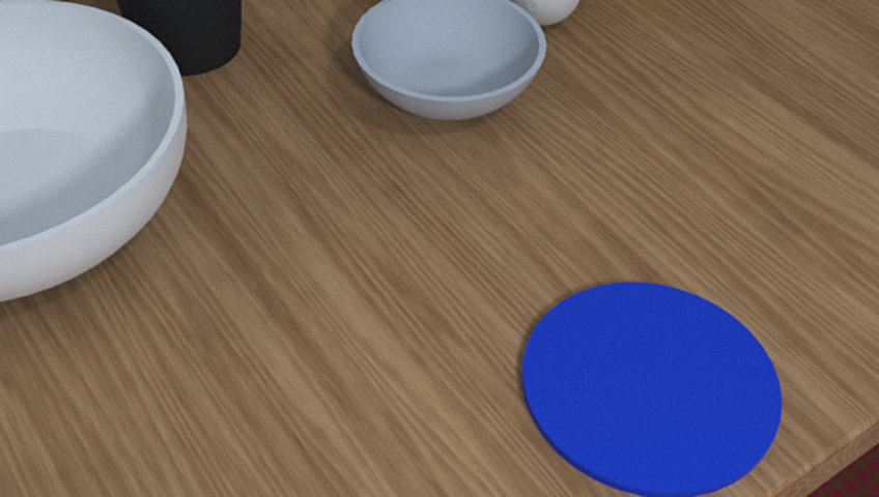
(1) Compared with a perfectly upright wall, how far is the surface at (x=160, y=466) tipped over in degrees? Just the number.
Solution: 90
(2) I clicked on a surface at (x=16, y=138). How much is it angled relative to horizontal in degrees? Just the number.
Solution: 0
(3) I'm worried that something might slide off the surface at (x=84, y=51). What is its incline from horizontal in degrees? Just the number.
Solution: 70
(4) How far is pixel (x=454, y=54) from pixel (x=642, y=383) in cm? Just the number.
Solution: 20.3
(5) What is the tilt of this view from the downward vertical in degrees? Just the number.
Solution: 43
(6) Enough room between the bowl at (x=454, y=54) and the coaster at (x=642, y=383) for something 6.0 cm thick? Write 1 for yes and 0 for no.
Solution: 1
